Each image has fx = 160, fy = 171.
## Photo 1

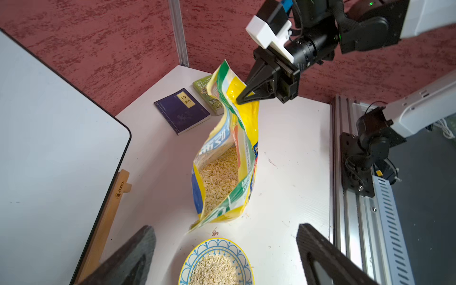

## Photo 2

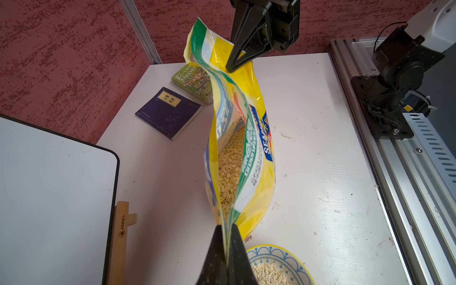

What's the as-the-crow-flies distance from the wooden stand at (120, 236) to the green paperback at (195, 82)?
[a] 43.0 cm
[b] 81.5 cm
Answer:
a
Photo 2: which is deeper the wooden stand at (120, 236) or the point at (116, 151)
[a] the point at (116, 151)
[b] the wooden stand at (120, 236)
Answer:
a
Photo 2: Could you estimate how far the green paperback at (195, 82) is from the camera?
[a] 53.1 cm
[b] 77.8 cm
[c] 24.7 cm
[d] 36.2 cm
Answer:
a
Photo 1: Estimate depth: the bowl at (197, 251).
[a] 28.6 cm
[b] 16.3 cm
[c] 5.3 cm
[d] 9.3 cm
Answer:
a
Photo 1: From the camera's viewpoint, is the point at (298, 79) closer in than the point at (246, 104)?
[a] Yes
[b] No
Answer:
a
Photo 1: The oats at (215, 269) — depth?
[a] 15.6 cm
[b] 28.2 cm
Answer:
b
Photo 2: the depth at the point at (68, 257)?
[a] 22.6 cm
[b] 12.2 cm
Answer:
a
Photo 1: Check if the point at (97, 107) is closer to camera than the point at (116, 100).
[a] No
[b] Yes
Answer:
b
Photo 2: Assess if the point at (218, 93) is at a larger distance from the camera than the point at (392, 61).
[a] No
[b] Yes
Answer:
a
